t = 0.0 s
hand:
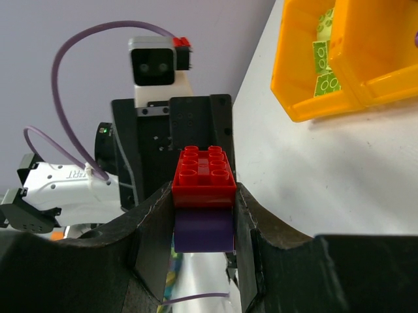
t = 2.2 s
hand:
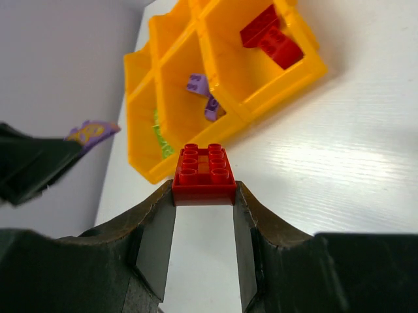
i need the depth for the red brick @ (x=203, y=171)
14.3 cm.
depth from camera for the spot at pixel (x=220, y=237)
38.5 cm.
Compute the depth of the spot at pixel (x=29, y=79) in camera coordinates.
64.6 cm.
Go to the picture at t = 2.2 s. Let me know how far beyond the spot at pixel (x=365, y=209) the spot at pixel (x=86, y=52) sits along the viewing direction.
47.3 cm.
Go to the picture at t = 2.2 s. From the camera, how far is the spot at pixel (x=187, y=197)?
12.5 cm.
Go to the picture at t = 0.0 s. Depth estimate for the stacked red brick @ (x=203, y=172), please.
14.2 cm.
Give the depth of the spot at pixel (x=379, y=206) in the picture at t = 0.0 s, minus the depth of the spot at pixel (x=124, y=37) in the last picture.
-52.2 cm.
